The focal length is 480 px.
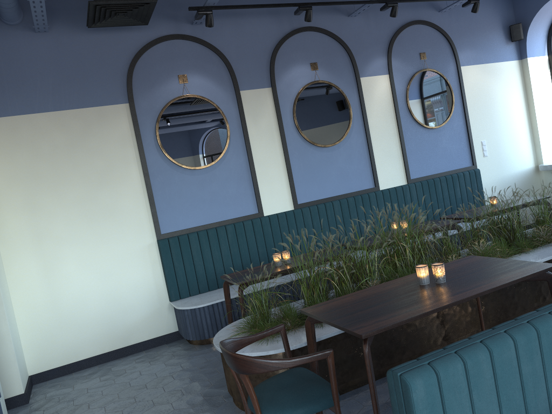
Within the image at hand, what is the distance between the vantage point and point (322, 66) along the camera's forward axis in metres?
6.16

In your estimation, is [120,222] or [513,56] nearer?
[120,222]

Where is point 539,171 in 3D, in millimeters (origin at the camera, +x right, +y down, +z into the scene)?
(4224, -575, 7668)

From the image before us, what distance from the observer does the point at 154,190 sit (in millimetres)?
5305

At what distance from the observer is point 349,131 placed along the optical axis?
627 cm

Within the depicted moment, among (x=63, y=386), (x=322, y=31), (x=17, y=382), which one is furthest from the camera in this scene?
(x=322, y=31)

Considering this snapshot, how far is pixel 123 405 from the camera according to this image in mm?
3907

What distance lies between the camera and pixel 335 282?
12.6 ft

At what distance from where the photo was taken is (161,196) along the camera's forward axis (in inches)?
210

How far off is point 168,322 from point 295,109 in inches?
117

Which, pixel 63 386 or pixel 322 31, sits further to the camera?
pixel 322 31

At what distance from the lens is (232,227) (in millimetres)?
5574

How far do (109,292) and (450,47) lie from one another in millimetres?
5736

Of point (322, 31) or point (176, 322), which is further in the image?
point (322, 31)

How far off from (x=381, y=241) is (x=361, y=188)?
2024 mm

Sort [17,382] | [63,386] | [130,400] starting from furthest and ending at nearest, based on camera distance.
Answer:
[63,386] → [17,382] → [130,400]

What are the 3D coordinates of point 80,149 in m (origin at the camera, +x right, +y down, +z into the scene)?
(-2.05, -0.61, 5.01)

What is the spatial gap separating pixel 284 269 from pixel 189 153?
1941 mm

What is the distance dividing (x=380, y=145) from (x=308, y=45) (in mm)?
1639

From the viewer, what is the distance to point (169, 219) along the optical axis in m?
5.36

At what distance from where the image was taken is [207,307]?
16.2ft

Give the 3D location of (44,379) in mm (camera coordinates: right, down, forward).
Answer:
(-2338, 1745, 4828)

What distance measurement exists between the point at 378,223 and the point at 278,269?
7.95 ft
